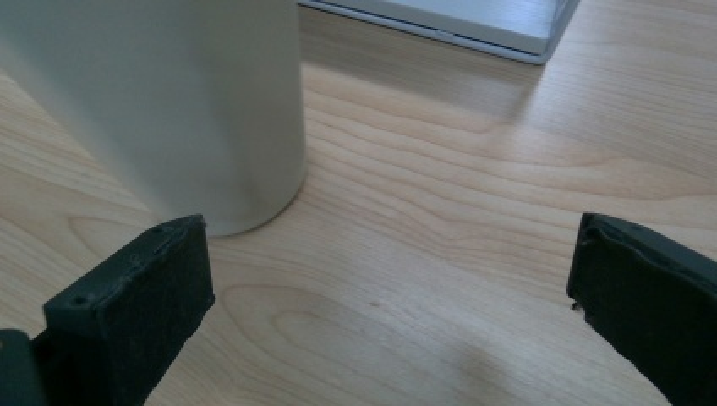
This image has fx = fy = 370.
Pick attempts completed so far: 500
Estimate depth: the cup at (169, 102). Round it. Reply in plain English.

0.09 m, roughly.

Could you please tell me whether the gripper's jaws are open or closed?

Open

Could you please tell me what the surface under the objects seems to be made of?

Wood or wood-effect laminate

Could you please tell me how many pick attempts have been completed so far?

So far, 500 pick attempts have been completed.

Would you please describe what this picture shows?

A gripper with two dark jaws is above a light surface with a wood-grain pattern, with a pale rounded object on the left and part of a silver-grey object at the top.

